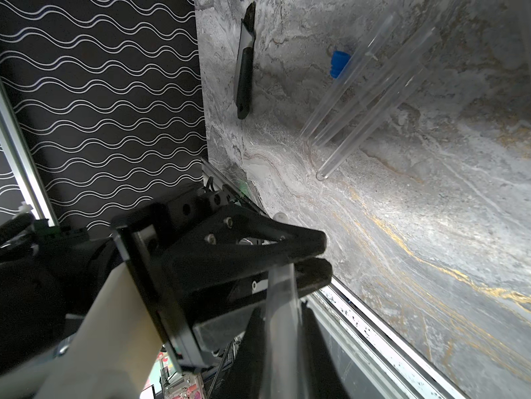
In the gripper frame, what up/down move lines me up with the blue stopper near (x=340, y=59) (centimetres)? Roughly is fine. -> up by 10 cm
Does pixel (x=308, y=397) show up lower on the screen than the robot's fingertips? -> yes
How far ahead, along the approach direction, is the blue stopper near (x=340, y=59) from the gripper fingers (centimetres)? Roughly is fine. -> 19 cm
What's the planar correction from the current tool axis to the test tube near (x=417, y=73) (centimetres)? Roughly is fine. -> right by 10 cm, up by 9 cm
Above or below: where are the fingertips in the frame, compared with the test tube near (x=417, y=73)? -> below
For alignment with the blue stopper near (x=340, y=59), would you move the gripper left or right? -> right
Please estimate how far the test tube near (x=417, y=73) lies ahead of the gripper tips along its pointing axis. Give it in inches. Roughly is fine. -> 5 in
